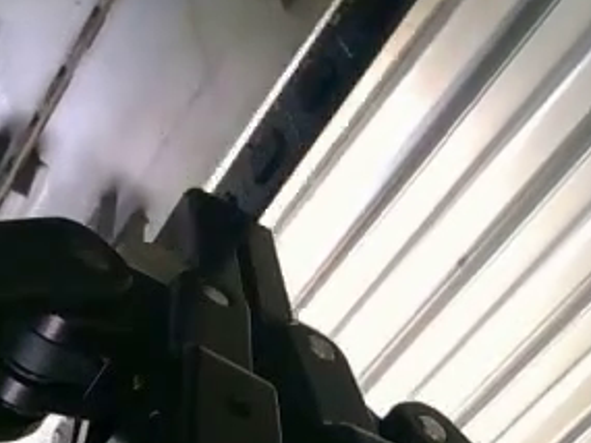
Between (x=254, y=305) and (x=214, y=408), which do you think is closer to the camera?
(x=214, y=408)

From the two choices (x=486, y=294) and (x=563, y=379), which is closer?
(x=486, y=294)

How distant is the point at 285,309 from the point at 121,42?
0.11 m

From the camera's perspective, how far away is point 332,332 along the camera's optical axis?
27.6 centimetres

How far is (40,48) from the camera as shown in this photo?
0.21 metres

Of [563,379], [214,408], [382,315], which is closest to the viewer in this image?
[214,408]

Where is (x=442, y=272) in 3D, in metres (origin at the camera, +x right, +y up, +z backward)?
(0.046, -0.017, -0.271)

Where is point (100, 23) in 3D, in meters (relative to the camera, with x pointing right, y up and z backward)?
(-0.051, 0.051, -0.211)

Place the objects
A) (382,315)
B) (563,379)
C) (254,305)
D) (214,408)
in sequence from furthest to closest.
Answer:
1. (563,379)
2. (382,315)
3. (254,305)
4. (214,408)

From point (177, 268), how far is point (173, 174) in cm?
10.8

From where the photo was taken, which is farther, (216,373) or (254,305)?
(254,305)

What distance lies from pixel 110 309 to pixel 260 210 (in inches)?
1.97

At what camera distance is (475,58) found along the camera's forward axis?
9.47 inches

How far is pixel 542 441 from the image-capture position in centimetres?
30.9

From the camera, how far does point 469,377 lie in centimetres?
29.2

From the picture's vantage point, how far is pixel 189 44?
0.22m

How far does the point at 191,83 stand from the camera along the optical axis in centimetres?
22.1

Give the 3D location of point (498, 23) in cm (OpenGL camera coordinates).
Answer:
(5.5, 5.4, -23.7)

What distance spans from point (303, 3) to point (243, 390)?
0.14 m

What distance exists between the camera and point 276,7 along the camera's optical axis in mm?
214

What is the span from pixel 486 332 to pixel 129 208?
0.422 ft

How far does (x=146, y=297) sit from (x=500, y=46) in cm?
15.9

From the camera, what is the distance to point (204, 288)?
11.9cm
